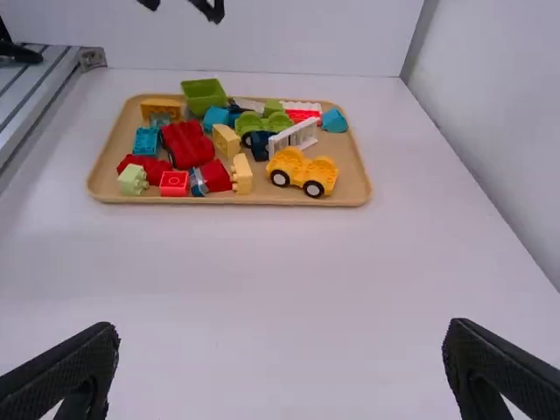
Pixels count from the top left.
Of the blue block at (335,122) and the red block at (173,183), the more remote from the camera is the blue block.
